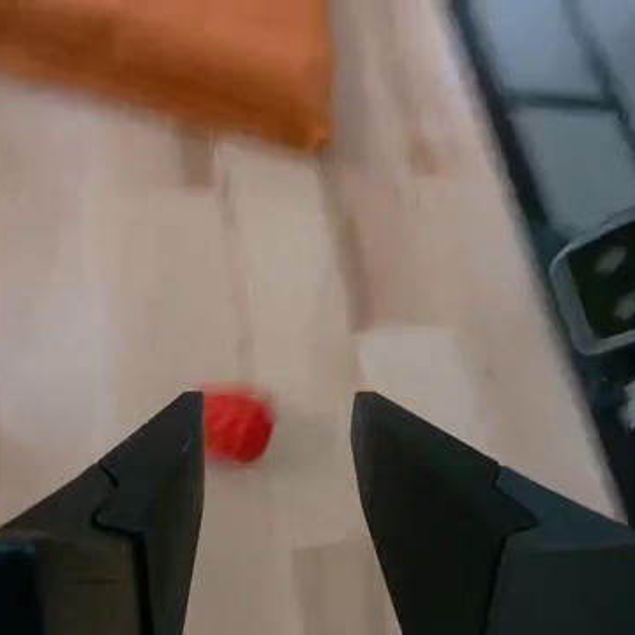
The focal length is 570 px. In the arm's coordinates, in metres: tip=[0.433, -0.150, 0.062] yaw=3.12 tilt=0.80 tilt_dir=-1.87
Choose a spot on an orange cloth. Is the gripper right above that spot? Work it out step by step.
Orange cloth: pixel (216, 60)
Going straight down, the gripper lands at: (206, 478)
Error right in the image ~ -0.004 m
Error up in the image ~ 0.152 m
Image right, in the arm's axes = (cos(yaw), sin(yaw)) = (cos(3.12), sin(3.12)) = (-1.000, 0.022)
Image up, in the arm's axes = (-sin(yaw), cos(yaw)) = (-0.022, -1.000)
Move = error right * image right + error up * image up = -0.004 * (-1.000, 0.022) + 0.152 * (-0.022, -1.000) = (0.001, -0.152) m
Target = tip + move = (0.433, -0.150) + (0.001, -0.152) = (0.434, -0.302) m
Distance to move = sqrt(0.001**2 + (-0.152)**2) = 0.152 m
Lined up (within 0.02 m)? 0.152 >= 0.02, so no
